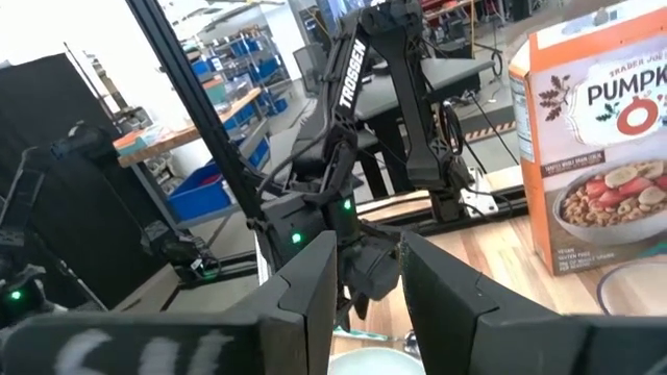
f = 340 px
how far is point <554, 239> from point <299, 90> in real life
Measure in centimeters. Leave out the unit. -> 519.3
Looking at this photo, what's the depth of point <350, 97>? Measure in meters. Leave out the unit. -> 0.426
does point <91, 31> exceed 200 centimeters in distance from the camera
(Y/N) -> Y
